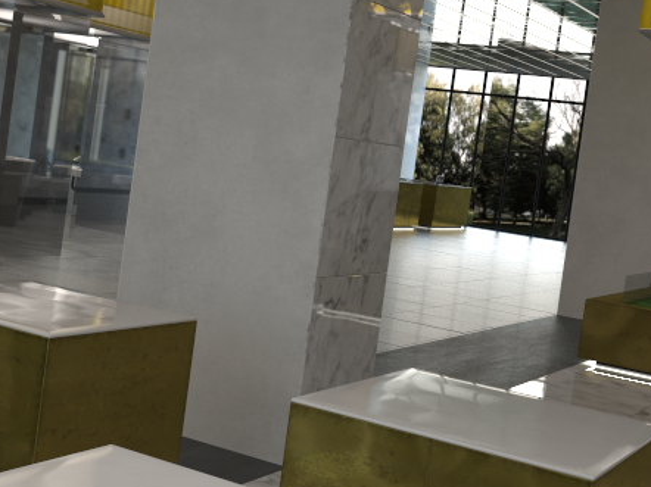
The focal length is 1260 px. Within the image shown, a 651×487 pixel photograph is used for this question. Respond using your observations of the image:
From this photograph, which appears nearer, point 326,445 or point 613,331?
point 326,445

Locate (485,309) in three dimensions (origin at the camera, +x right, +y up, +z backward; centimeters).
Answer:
(246, -104, -2146)

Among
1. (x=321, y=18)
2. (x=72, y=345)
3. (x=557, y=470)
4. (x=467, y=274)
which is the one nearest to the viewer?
(x=557, y=470)

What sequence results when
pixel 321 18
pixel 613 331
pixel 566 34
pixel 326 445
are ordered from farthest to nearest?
pixel 566 34 > pixel 613 331 > pixel 321 18 > pixel 326 445

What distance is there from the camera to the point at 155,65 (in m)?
9.54

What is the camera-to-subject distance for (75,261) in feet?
63.4

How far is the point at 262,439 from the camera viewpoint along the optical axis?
364 inches

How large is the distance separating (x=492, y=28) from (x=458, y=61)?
39.4ft

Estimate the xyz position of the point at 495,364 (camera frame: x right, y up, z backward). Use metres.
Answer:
(1.91, -1.40, -15.71)

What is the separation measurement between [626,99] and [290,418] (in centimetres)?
1721

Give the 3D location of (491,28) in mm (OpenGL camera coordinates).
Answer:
(4202, 5634, -34095)

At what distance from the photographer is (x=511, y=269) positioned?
3087 centimetres

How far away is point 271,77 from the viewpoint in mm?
9163

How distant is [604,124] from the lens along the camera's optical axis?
72.4 feet

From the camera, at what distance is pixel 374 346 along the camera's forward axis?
10.3m

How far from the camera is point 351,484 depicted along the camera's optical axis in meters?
5.64

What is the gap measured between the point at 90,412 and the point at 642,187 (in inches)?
649

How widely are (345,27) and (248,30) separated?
0.75 m

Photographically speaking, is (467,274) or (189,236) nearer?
(189,236)

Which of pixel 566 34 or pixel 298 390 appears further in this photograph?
pixel 566 34

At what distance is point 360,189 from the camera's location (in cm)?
954

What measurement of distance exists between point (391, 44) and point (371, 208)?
1.24 m

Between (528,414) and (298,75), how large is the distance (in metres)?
3.56
